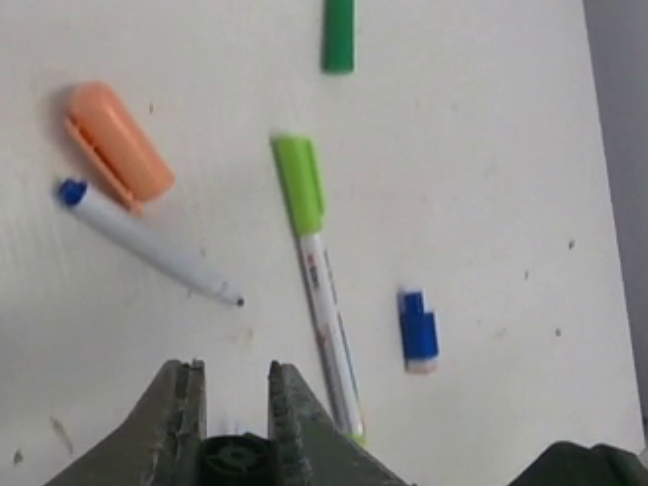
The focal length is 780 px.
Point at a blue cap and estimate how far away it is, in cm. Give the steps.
Location: (416, 329)
Edges: (414, 290), (423, 371)
Size in pixels = √((423 − 414)² + (371 − 290)²) = 81 px
Actual size ≈ 3.9 cm
Distance = focal length × actual size / size in pixels = 780 × 3.9 / 81 = 37.6 cm
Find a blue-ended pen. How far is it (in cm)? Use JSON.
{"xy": [144, 243], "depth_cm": 26.4}
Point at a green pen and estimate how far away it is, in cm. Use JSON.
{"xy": [314, 278], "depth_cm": 32.7}
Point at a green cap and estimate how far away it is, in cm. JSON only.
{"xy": [337, 26], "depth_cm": 34.3}
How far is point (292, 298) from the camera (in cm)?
32.6
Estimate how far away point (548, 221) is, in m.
0.501
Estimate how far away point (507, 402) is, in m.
0.454
